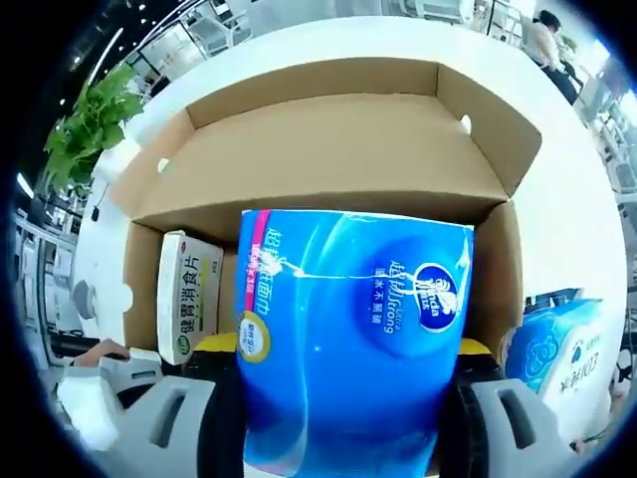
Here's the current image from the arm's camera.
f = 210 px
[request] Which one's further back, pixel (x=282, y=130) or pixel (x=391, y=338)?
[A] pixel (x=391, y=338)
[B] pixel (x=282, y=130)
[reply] B
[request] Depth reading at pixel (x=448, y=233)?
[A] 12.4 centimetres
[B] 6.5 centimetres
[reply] B
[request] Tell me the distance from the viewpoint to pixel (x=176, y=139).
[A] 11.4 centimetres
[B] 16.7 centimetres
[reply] B
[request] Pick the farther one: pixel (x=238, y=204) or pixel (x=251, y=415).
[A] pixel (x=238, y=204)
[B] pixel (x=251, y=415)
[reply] A
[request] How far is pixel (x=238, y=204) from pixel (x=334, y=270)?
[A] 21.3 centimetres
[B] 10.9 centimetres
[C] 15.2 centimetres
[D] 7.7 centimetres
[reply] D
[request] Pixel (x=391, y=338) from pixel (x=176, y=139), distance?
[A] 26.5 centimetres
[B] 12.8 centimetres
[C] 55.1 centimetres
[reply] A
